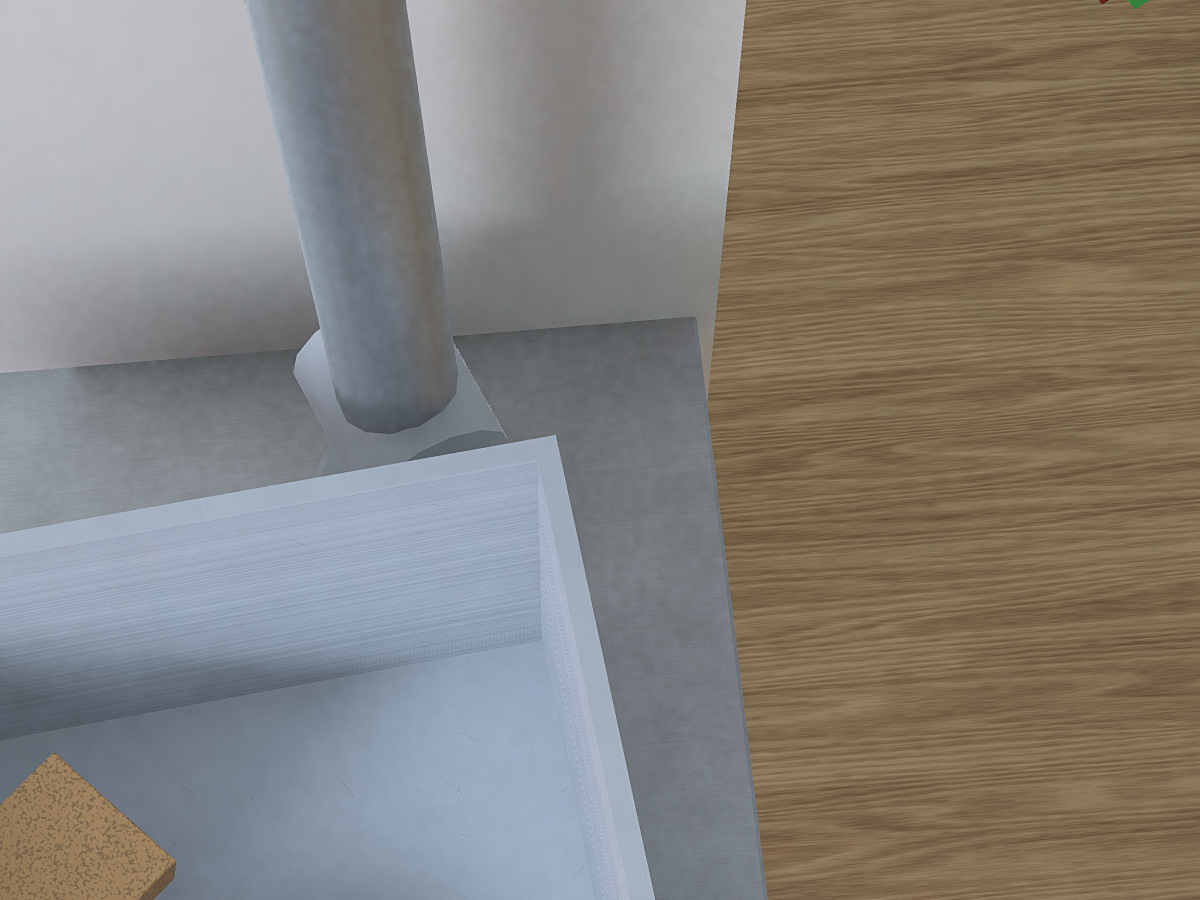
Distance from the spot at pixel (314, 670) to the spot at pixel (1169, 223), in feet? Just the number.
4.5
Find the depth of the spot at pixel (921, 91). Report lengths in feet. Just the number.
8.8
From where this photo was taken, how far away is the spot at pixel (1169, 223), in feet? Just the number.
8.6
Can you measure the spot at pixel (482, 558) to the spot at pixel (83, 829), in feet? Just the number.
0.7
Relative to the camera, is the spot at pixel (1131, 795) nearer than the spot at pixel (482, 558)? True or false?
False
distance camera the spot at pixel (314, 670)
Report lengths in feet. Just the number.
4.8
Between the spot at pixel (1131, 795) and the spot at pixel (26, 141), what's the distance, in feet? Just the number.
4.4
